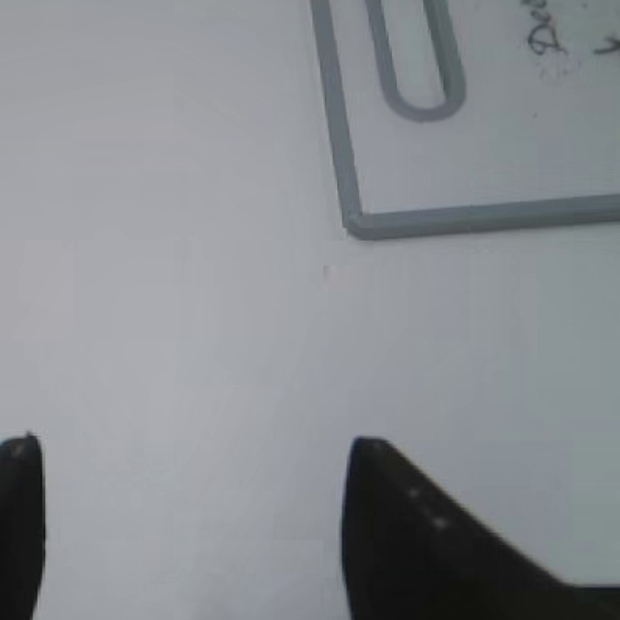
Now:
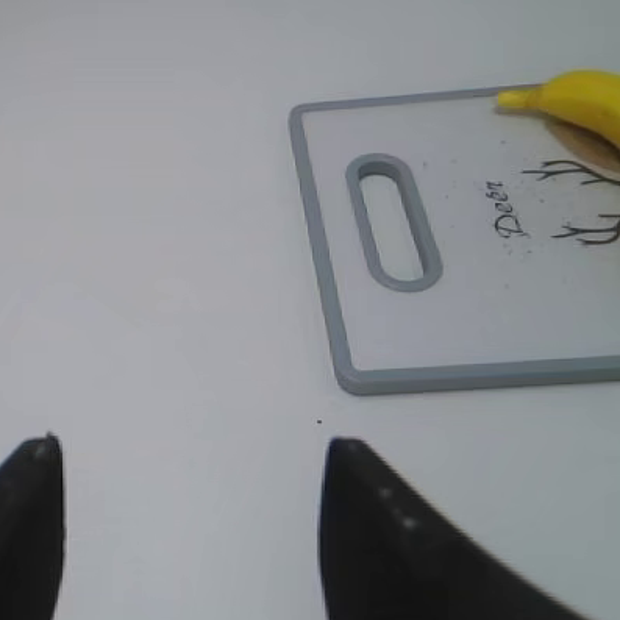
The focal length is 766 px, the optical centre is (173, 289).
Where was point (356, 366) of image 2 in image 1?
[366, 209]
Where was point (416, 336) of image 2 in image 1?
[432, 173]
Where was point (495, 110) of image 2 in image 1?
out of view
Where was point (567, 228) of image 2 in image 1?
[611, 41]
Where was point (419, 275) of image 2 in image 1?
[440, 101]
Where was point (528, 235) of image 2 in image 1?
[565, 50]
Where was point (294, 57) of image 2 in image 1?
out of view
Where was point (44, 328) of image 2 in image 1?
[22, 167]
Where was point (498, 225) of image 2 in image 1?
[533, 38]
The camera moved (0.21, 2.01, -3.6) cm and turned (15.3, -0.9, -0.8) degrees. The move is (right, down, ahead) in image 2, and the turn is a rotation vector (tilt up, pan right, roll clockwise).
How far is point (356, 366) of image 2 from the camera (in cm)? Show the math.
Match in image 1: (366, 209)
Lens distortion: small
Without the rotation = (366, 209) rotated by (-15.3, 0.9, 0.8) degrees = (380, 418)
Shift in y = 418 - 366 = 52 px
Pixels from centre = 418 - 289 = 129 px
Depth = (focal length * move down - pixels from centre * move ahead) / shift = (766 * 2.01 - 129 * (-3.6)) / 52 = (1539.66 - (-464.4)) / 52 = 2004.06 / 52 = 38.5 cm
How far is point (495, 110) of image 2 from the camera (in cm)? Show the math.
Match in image 1: out of view, so can't triangulate
Depth ≈ 50.6 cm
